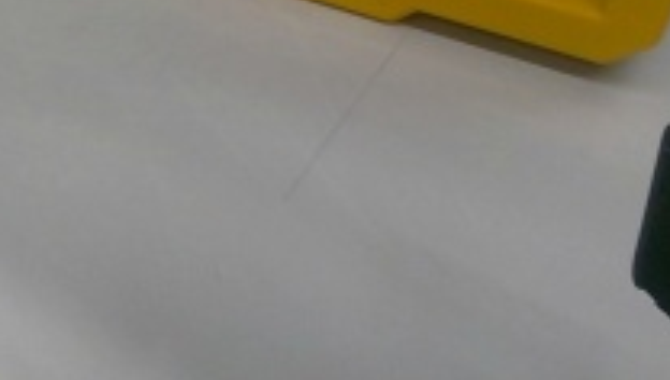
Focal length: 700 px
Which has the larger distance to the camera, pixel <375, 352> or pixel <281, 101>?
Pixel <281, 101>.
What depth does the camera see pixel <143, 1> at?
Approximately 9.5 inches.
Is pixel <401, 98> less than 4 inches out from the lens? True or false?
False.
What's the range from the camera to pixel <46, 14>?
Approximately 9.1 inches.
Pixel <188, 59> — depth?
Approximately 8.7 inches.
